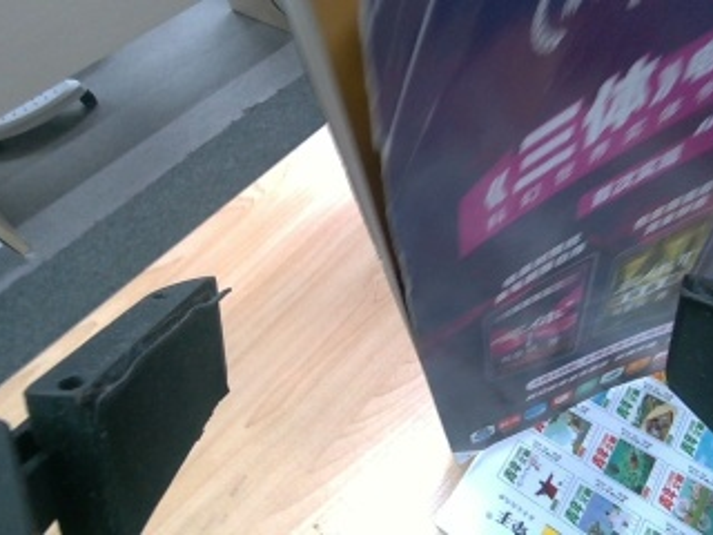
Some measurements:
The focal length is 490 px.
Seen from the camera, of point (18, 315) and point (170, 259) the further one is point (18, 315).
From the look of it, point (7, 259) is 4.4 ft from the camera.
Point (243, 34) appears at a camera distance of 6.1 ft.
Of point (50, 306) and point (281, 41), the one with the larger depth is point (281, 41).
The real-world distance between point (241, 197) and point (50, 306) is approximately 3.4 ft.
